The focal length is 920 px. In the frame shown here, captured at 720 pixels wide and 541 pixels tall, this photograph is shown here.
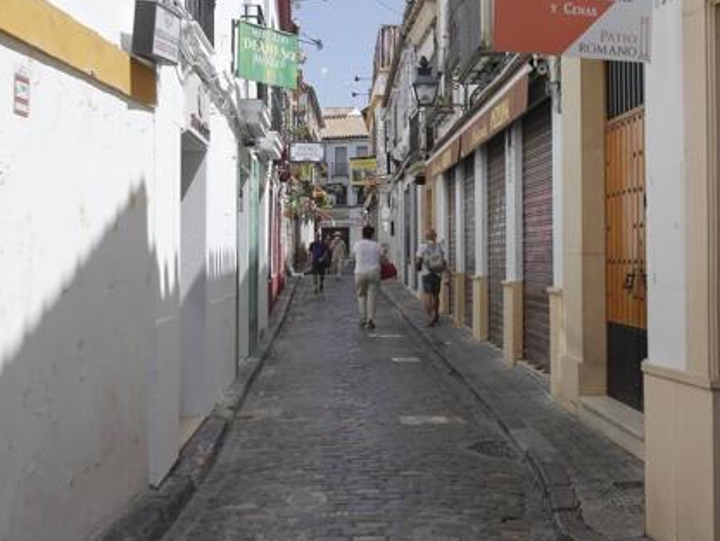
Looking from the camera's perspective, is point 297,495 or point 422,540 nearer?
point 422,540

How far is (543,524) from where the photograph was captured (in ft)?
19.2

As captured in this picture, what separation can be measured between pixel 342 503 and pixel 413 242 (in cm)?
2143

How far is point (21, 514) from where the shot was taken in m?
4.14

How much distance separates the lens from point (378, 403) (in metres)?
9.98

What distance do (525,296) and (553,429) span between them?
13.2 feet

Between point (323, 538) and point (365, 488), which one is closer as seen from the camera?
point (323, 538)

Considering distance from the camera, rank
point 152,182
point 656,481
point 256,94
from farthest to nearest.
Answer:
1. point 256,94
2. point 152,182
3. point 656,481

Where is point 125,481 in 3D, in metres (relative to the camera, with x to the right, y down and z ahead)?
(-1.43, 1.29, 5.69)

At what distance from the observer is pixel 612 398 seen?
842cm

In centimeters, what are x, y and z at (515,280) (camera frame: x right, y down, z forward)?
(205, 14, 1212)

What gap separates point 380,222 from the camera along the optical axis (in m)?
43.2

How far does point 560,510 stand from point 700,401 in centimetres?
155

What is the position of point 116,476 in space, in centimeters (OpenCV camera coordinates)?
(-144, 122, 551)

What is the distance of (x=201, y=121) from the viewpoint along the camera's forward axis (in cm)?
797

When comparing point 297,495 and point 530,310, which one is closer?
point 297,495

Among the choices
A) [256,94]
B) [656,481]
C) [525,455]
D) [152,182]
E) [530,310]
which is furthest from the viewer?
[256,94]

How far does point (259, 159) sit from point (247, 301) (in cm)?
287

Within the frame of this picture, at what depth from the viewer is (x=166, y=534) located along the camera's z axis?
572 cm

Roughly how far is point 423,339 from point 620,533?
1065cm

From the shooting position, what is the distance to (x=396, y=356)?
13.8 meters

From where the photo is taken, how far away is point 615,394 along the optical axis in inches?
329

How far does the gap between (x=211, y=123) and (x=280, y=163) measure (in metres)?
12.0
